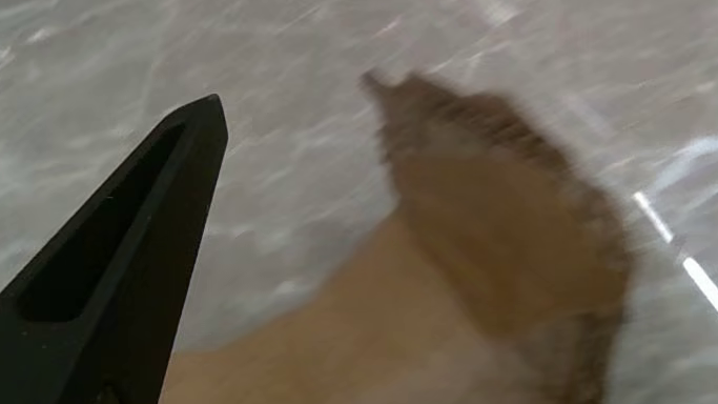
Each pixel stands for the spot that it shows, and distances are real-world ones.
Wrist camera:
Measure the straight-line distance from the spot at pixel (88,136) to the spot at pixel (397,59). Around 9.4 centimeters
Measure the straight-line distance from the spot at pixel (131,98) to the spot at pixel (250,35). Around 4.1 centimeters
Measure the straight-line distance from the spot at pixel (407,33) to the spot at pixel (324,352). Around 10.5 centimeters
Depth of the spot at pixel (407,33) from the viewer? Around 21.3 centimeters
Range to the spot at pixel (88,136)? Around 20.6 centimeters
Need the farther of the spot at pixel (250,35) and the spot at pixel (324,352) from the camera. The spot at pixel (250,35)
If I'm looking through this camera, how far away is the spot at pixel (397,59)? Around 20.7 centimeters
